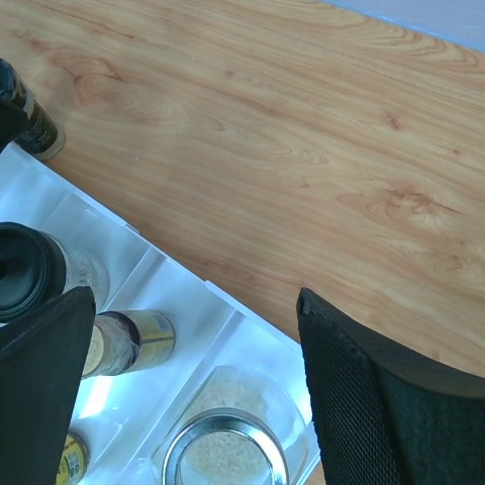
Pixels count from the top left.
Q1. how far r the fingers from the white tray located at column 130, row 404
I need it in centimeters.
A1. ~23.3 cm

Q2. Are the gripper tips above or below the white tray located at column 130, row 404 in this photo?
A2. above

